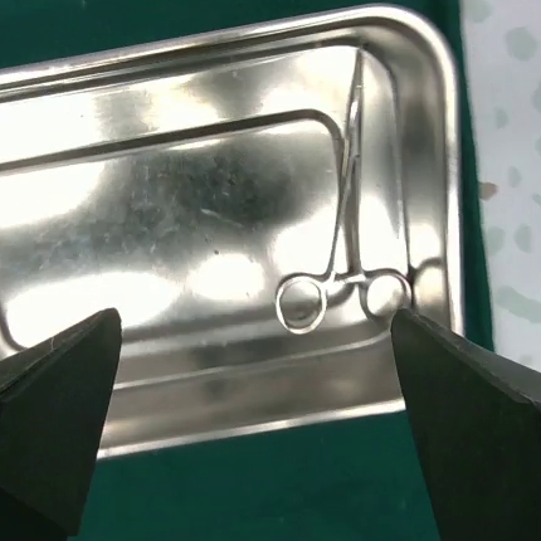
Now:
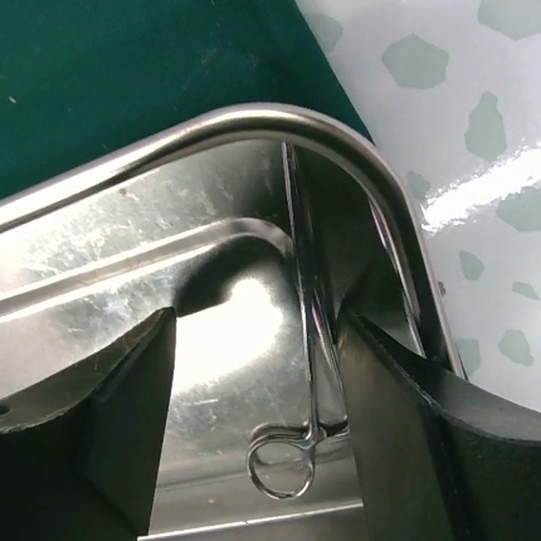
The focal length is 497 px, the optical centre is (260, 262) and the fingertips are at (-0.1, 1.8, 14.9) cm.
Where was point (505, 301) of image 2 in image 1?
[526, 205]
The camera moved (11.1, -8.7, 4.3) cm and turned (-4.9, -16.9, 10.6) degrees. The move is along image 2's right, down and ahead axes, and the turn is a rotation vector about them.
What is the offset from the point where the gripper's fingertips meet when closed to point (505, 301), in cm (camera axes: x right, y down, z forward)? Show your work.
Same point in image 1: (526, 205)
Lens distortion: small
Without the rotation = (526, 205) rotated by (4.9, 16.9, -10.6) degrees = (740, 64)
Shift in y = 64 - 301 = -237 px
Pixels from centre = 64 - 262 = -198 px
Depth = (focal length * move down - pixels from centre * move ahead) / shift = (497 * (-8.7) - (-198) * 4.3) / (-237) = (-4323.9 - (-851.4)) / (-237) = -3472.5 / (-237) = 14.7 cm
Right of the camera = (x - centre x) * depth / focal length = (505 - 260) * 14.7 / 497 = 7.2 cm
Down from the camera = (y - centre y) * depth / focal length = (301 - 262) * 14.7 / 497 = 1.2 cm
Offset = (right, down, depth) - fingertips = (7.2, 1.2, 14.7) - (-0.1, 1.8, 14.9) = (7.3, -0.6, -0.2) cm
Would the fingertips close on that exact spot? no
